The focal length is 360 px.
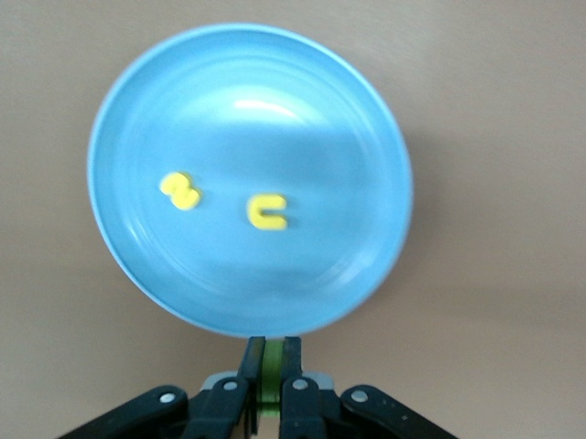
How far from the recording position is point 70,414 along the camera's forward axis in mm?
320

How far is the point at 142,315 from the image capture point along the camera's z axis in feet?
0.914

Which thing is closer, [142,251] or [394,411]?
[394,411]

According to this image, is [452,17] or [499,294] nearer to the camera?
[452,17]

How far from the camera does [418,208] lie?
0.238m

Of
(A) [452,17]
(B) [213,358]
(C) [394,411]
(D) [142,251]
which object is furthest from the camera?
(B) [213,358]

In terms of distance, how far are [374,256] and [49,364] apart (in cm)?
28.8

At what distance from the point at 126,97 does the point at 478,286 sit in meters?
0.264

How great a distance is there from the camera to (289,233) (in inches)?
9.50

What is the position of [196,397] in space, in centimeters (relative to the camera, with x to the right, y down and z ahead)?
(-3.3, 5.8, 11.7)

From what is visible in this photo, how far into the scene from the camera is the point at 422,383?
28.8 cm

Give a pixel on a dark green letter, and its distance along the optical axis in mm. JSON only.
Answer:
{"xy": [266, 375], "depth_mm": 133}

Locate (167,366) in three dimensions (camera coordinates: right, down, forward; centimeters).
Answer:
(-10.8, 12.0, 29.5)

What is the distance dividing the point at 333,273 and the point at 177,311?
0.113 m

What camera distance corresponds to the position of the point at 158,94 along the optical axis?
8.17 inches

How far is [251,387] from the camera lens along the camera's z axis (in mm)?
123

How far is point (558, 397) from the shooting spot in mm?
286

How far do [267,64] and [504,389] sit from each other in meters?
0.305
